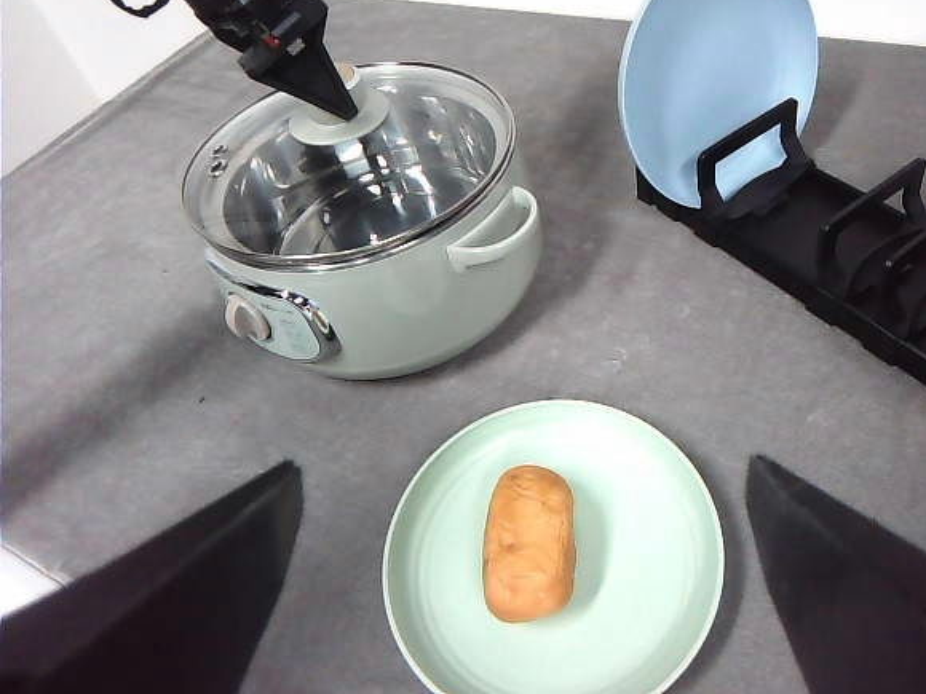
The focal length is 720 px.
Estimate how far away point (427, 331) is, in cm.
50.1
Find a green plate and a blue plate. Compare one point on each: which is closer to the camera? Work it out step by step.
Green plate: at (633, 626), depth ≈ 40.5 cm
Blue plate: at (722, 39), depth ≈ 58.4 cm
Comparison: 40.5 < 58.4
Answer: green plate
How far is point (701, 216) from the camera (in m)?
0.596
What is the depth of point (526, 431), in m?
0.492
